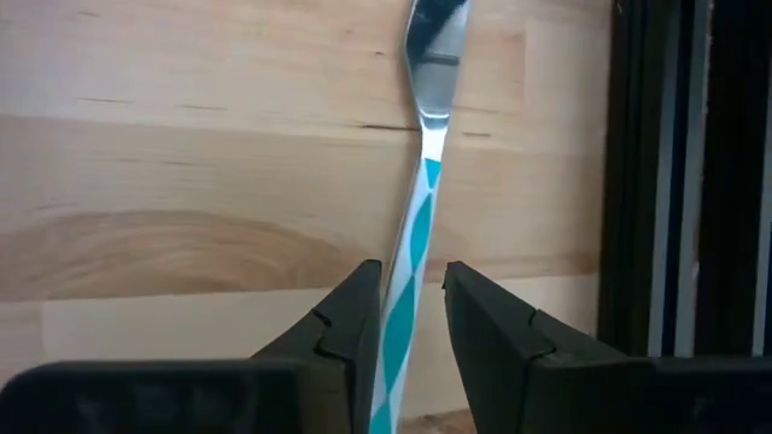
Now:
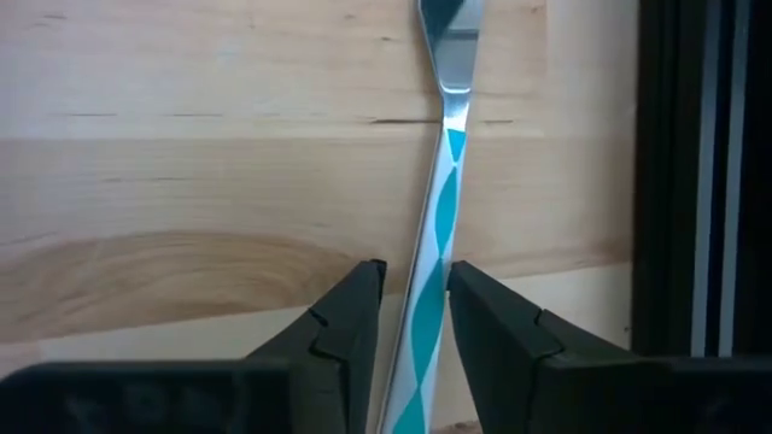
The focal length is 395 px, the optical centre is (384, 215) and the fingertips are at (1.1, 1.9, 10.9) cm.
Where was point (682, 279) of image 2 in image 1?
[641, 289]
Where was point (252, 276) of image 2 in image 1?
[245, 259]
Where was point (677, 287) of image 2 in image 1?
[637, 297]
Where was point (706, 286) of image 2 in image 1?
[662, 297]
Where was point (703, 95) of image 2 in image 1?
[661, 135]
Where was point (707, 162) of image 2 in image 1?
[665, 187]
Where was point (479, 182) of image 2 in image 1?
[458, 188]
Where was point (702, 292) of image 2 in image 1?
[659, 302]
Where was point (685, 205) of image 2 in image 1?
[645, 223]
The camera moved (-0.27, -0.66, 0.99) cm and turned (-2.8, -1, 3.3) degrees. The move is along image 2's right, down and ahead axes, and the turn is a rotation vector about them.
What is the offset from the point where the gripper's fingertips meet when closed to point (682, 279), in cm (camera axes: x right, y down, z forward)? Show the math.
Same point in image 1: (641, 289)
Lens distortion: small
Corrected for the turn = (641, 289) rotated by (2.8, 1, -3.3) degrees = (652, 255)
Parallax in x = 652 - 682 = -30 px
Pixels from centre = 652 - 384 = 268 px
Depth = (focal length · move right - pixels from centre · move ahead) / parallax = (395 · (-0.27) - 268 · 0.99) / (-30) = (-106.65 - 265.32) / (-30) = -371.97 / (-30) = 12.4 cm
Right of the camera = (x - centre x) · depth / focal length = (682 - 384) · 12.4 / 395 = 9.4 cm
Down from the camera = (y - centre y) · depth / focal length = (279 - 215) · 12.4 / 395 = 2.0 cm
From the fingertips = (right, down, depth) - fingertips = (9.4, 2.0, 12.4) - (1.1, 1.9, 10.9) = (8.3, 0.1, 1.5) cm
Is that point where the fingertips would close? no
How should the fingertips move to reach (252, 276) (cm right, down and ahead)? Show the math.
Same point in image 1: (245, 259)
Lens distortion: small
Corrected for the turn = (245, 259) rotated by (2.8, 1, -3.3) degrees = (256, 247)
Parallax in y = 247 - 276 = -29 px
Pixels from centre = 247 - 215 = 32 px
Depth = (focal length · move down - pixels from centre · move ahead) / parallax = (395 · (-0.66) - 32 · 0.99) / (-29) = (-260.7 - 31.68) / (-29) = -292.38 / (-29) = 10.1 cm
Right of the camera = (x - centre x) · depth / focal length = (252 - 384) · 10.1 / 395 = -3.4 cm
Down from the camera = (y - centre y) · depth / focal length = (276 - 215) · 10.1 / 395 = 1.6 cm
From the fingertips = (right, down, depth) - fingertips = (-3.4, 1.6, 10.1) - (1.1, 1.9, 10.9) = (-4.5, -0.3, -0.8) cm
Is that point where the fingertips would close? maybe
